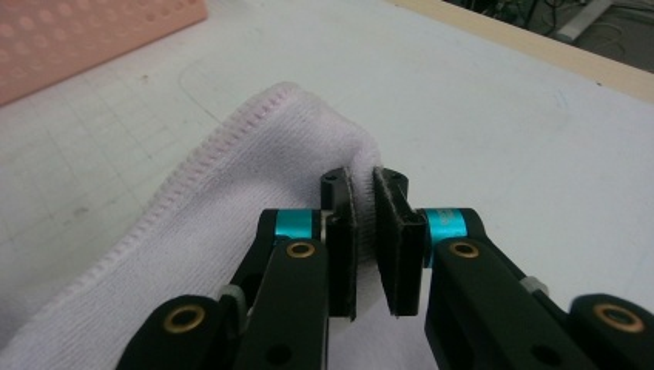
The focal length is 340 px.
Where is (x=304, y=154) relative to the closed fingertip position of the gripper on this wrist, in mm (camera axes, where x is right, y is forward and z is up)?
(-17, 17, 18)

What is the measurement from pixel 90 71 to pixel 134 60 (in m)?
0.042

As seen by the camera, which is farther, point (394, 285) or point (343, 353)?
point (343, 353)

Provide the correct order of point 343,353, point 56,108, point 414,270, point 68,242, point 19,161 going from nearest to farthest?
point 414,270 < point 343,353 < point 68,242 < point 19,161 < point 56,108

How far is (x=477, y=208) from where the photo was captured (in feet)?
0.656

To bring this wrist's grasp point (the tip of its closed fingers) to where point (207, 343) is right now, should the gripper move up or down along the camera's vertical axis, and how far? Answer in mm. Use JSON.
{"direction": "down", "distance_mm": 16}

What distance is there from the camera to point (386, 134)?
0.241m

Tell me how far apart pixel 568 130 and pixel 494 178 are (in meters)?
0.074

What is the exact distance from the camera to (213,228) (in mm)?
125

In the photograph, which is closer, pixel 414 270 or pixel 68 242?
pixel 414 270

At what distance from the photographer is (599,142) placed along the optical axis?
22.4 cm

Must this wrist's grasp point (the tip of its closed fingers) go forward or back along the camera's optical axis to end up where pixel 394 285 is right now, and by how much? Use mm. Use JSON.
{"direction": "back", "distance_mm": 32}

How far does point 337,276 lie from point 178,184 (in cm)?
7.9

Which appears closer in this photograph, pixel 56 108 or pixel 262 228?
pixel 262 228

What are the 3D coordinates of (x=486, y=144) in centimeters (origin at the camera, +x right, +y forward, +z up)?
(11.0, 23.0, 2.8)

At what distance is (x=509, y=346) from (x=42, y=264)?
24.7 centimetres

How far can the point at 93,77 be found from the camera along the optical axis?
0.310 meters

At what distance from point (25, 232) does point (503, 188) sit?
0.303 meters

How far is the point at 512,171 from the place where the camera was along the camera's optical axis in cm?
21.4

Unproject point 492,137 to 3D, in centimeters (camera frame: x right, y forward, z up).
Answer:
(11.6, 23.2, 3.2)

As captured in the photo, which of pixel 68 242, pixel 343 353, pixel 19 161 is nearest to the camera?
pixel 343 353

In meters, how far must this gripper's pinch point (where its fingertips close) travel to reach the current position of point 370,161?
0.020

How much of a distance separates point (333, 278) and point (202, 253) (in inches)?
2.54

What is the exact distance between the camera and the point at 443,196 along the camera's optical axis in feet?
0.677

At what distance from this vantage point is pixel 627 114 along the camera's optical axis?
23.7 cm

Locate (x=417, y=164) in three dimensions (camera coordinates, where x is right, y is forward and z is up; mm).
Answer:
(60, 223, 14)

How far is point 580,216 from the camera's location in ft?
0.631
